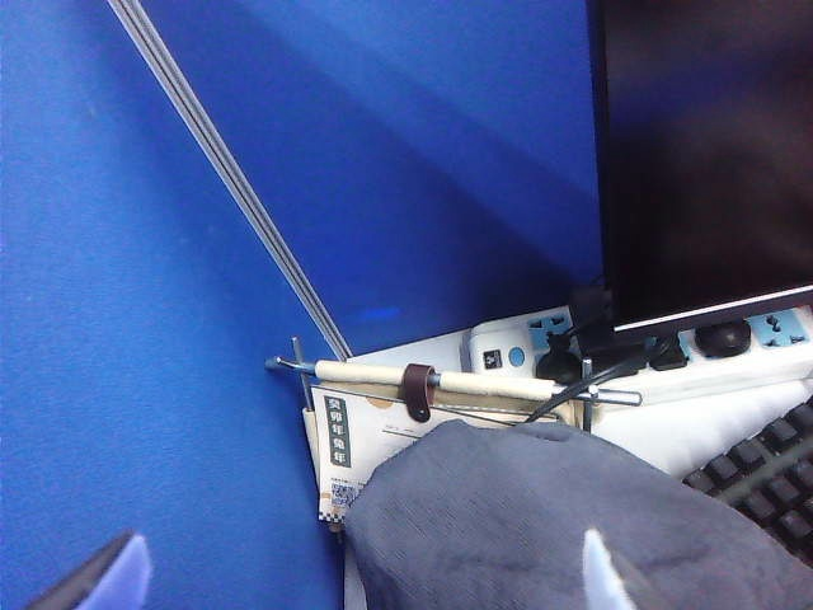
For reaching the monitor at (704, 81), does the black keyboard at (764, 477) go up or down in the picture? up
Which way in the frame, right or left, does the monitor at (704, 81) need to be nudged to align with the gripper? left
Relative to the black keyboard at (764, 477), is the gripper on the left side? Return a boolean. True
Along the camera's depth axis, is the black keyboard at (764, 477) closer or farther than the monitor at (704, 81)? farther
